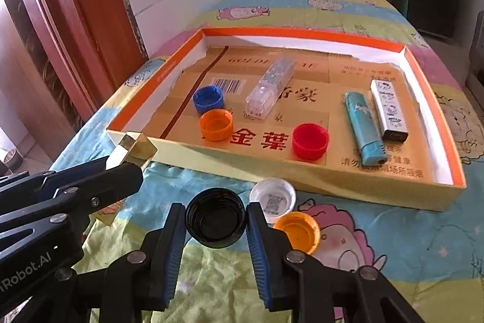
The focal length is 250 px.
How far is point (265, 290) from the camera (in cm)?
6.9
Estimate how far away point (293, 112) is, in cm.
22.6
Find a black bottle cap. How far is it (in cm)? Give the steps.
Location: (216, 214)
Edge pixels: (211, 188), (219, 248)
Size in the image = √((219 − 211)² + (248 − 188)²) = 61 px
Physical size ≈ 3.0 cm
Distance = focal length × physical size ÷ size in the image = 250 × 3.0 ÷ 61 = 12.3 cm
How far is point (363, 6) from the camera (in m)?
0.463
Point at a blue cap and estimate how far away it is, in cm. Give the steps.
Location: (207, 98)
Edge pixels: (193, 103), (222, 94)
Size in the image = √((222 − 193)² + (103 − 94)²) = 30 px
Physical size ≈ 3.1 cm
Distance = focal length × physical size ÷ size in the image = 250 × 3.1 ÷ 30 = 25.8 cm
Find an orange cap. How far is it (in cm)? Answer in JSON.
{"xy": [300, 227], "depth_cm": 14.6}
